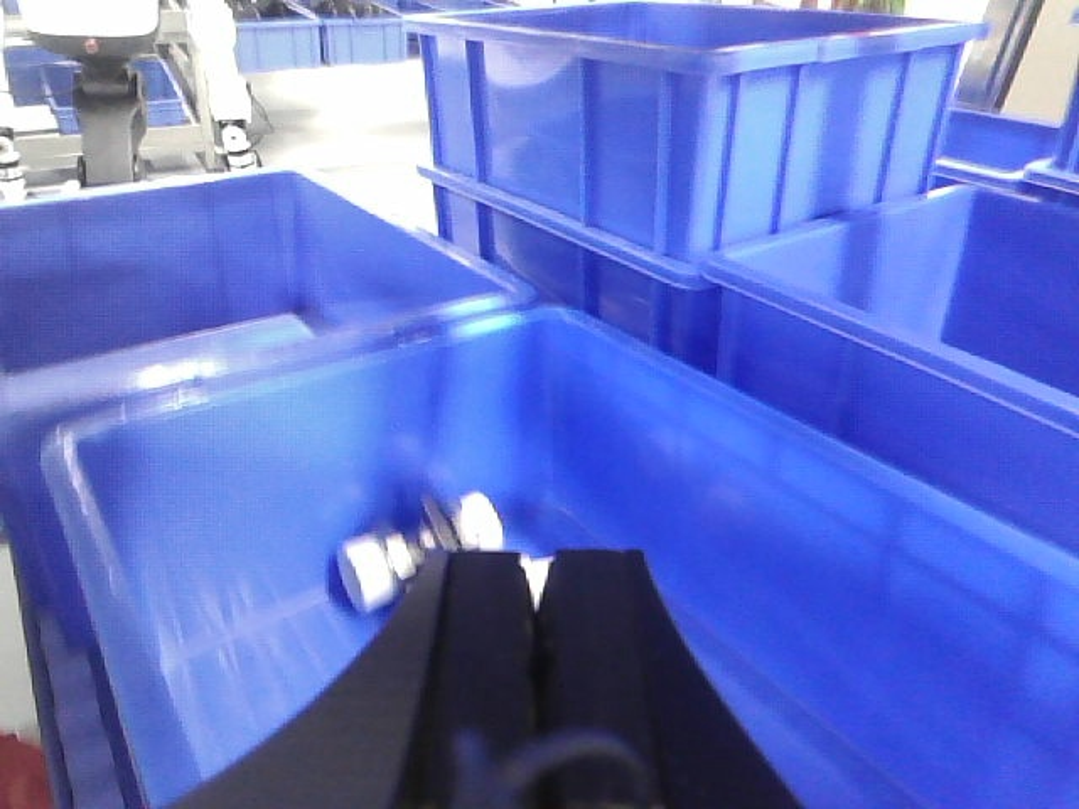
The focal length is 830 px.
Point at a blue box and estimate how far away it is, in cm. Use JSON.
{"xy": [687, 130], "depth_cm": 60.5}
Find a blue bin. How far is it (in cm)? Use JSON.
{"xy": [950, 270], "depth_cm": 80.2}
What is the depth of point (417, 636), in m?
0.10
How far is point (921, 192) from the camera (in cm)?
77.8
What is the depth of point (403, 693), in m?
0.09
